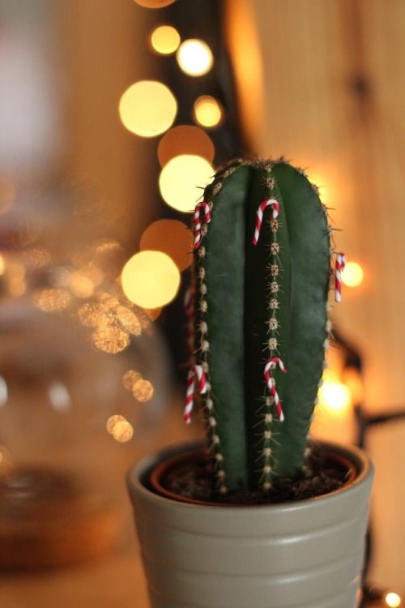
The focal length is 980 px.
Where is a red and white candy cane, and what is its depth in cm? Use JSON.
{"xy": [270, 383], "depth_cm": 38.9}
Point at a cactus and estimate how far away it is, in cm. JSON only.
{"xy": [259, 318], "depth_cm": 38.9}
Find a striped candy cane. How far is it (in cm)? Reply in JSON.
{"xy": [189, 317], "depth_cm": 45.2}
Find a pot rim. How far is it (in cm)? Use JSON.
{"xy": [178, 449], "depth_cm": 46.5}
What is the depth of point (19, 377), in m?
0.693
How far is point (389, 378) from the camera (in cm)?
51.8
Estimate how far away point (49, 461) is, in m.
0.651
